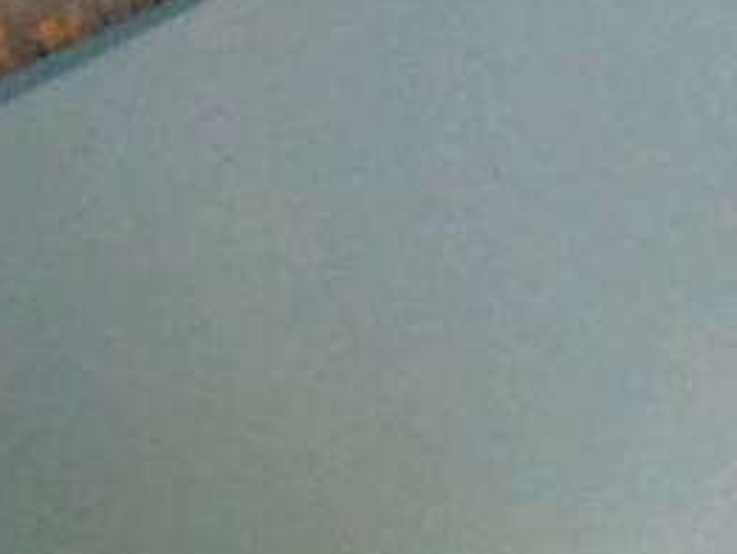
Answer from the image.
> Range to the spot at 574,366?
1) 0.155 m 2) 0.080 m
2
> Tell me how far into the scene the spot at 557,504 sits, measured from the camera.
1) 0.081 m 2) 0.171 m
1
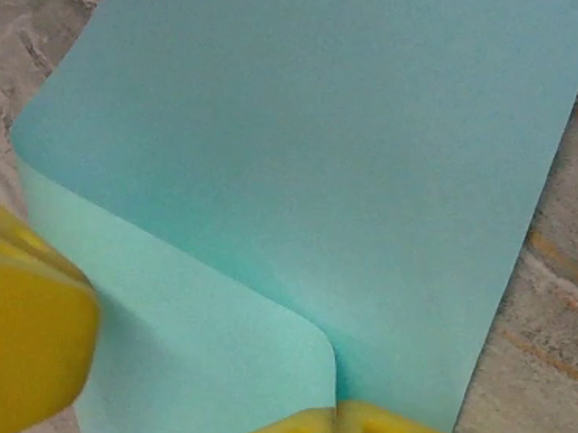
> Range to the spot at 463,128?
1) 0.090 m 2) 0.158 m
1
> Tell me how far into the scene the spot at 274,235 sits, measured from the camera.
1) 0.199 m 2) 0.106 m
2
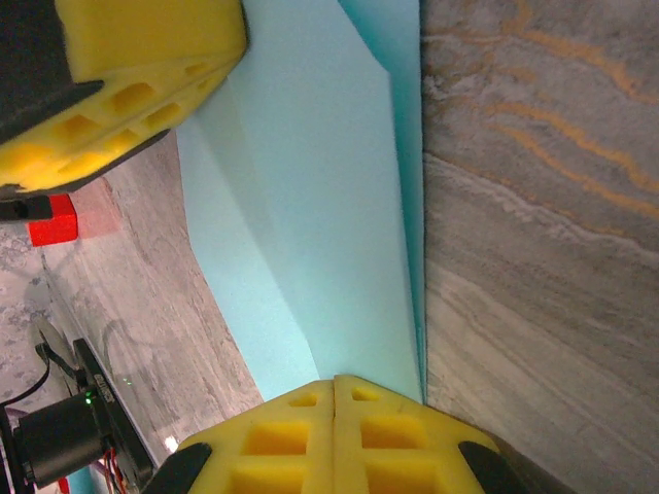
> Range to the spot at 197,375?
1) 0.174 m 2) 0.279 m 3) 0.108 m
1
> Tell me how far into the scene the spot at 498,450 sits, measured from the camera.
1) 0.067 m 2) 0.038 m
1
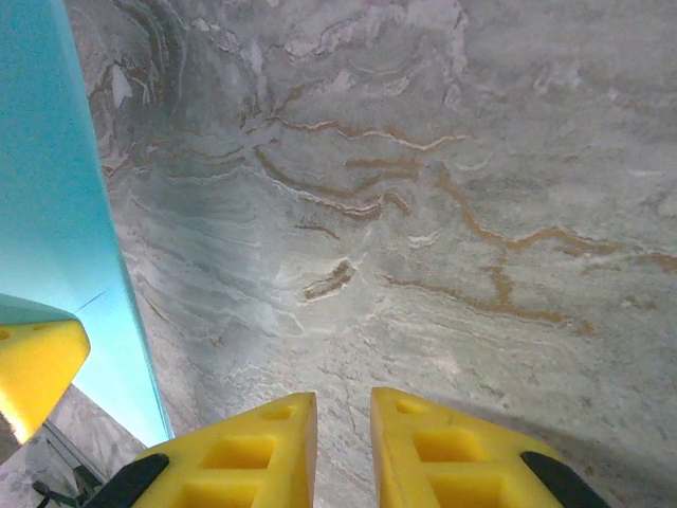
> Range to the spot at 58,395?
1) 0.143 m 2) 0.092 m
1
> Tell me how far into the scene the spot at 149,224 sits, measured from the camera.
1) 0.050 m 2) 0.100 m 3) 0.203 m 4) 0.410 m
3
